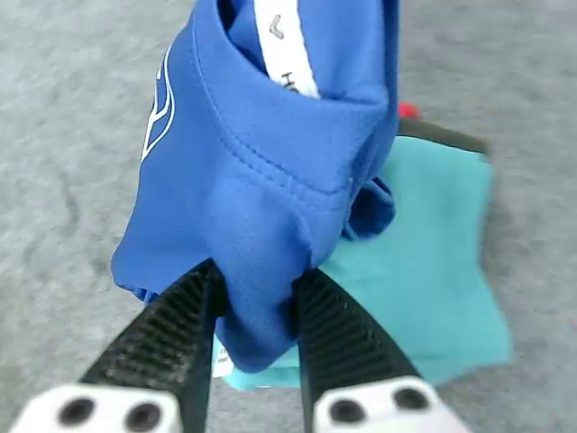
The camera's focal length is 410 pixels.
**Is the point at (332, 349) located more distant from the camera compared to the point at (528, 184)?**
No

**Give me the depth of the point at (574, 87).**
30.6 cm

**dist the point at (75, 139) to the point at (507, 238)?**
32.9 cm

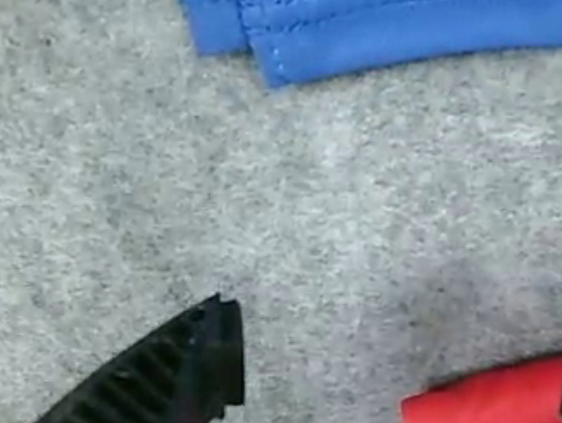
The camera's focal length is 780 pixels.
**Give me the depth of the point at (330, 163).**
16.6 cm

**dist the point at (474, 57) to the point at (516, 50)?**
0.8 cm

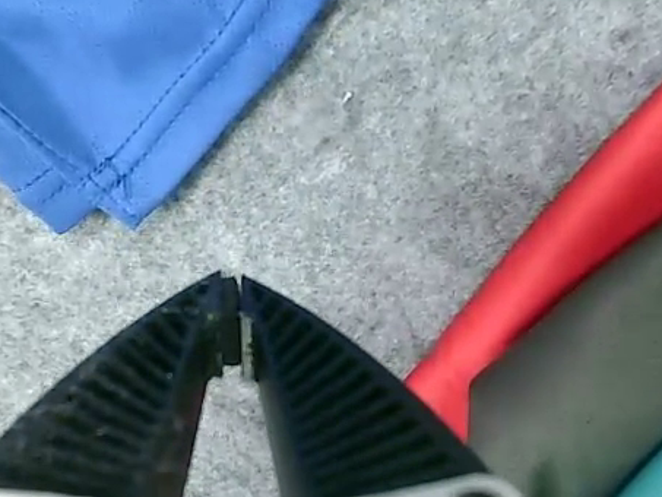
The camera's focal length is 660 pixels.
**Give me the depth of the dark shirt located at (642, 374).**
15.4 cm

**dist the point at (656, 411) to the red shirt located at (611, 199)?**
5.2 cm

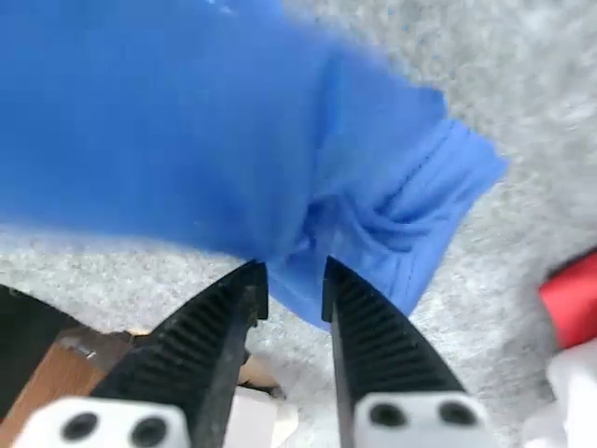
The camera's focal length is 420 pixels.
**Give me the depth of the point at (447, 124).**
13.2 cm

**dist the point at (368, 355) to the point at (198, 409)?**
3.7 cm

